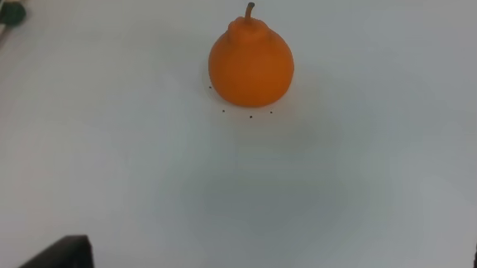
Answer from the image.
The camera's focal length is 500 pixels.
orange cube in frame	No
